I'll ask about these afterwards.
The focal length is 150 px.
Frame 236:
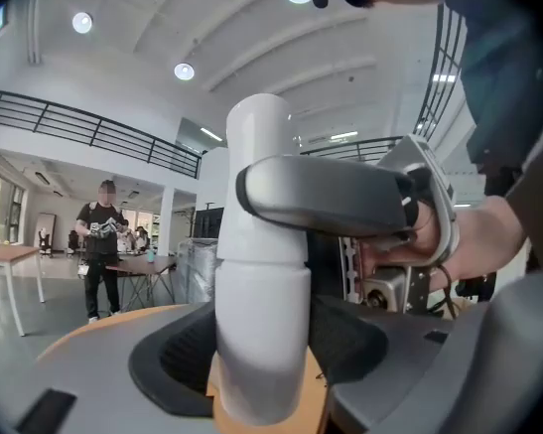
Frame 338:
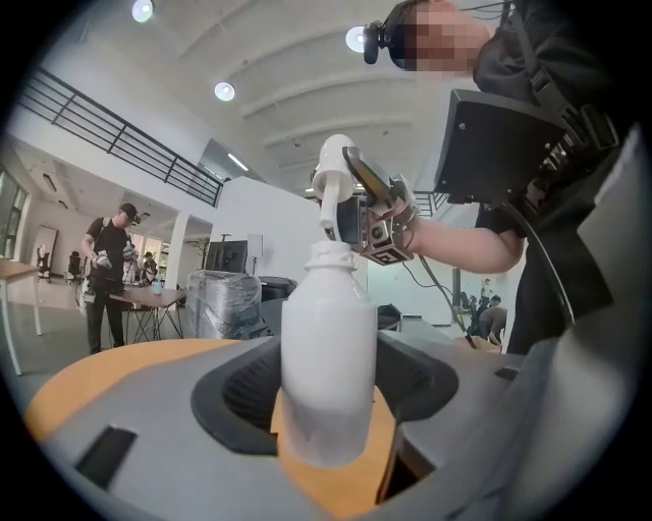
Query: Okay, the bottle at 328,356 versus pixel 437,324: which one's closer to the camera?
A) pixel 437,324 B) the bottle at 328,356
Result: B
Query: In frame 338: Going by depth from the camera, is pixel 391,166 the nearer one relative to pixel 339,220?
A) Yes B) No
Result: B
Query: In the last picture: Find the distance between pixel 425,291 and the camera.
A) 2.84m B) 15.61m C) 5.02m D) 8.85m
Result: C
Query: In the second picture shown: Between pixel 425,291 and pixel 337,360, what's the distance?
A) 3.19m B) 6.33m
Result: B
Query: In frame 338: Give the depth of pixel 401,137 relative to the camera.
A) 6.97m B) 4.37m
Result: B
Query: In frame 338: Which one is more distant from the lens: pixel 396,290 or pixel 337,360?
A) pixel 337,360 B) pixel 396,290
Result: B
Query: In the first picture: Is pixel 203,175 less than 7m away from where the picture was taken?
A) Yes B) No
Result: A
